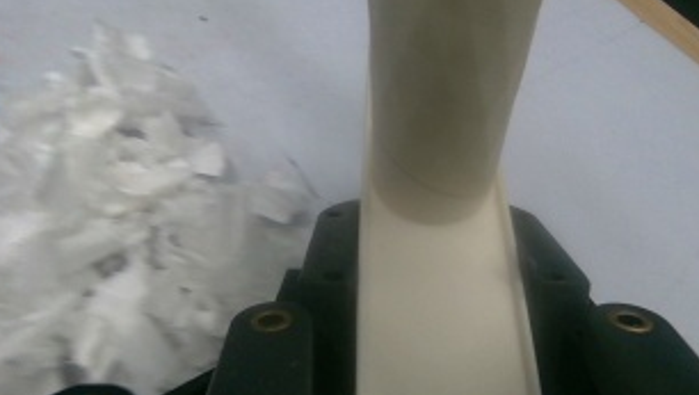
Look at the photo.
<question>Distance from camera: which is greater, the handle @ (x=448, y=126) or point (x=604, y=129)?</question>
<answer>Point (x=604, y=129).</answer>
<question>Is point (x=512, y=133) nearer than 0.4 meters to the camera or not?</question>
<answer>Yep.</answer>
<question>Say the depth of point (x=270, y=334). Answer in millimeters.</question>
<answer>69 millimeters.</answer>
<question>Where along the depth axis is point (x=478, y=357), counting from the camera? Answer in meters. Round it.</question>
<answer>0.07 meters.</answer>
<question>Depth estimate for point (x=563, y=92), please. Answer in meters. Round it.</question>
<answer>0.27 meters.</answer>
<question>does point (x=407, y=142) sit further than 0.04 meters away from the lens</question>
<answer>Yep.</answer>
